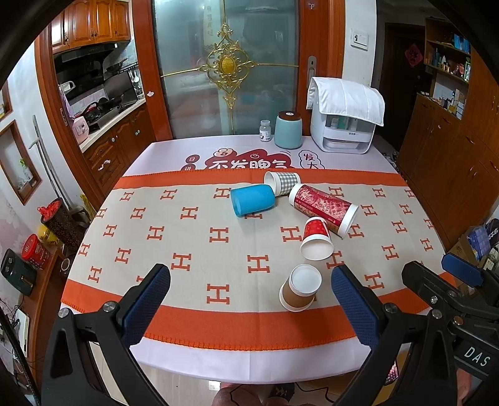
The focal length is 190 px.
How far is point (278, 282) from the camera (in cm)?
38.3
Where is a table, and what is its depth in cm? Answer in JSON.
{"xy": [218, 359], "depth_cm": 27.3}
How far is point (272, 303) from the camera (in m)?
0.351
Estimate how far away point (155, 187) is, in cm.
61.0
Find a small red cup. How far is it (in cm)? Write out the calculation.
Location: (316, 239)
Opposite edges: (302, 238), (331, 238)
Apparent span = 331 - 302 = 29 px
Real span ~ 6.0 cm
Distance = focal length * real span / apparent span = 190 * 6.0 / 29 = 39.3 cm
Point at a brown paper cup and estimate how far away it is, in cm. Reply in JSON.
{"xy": [299, 292], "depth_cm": 28.7}
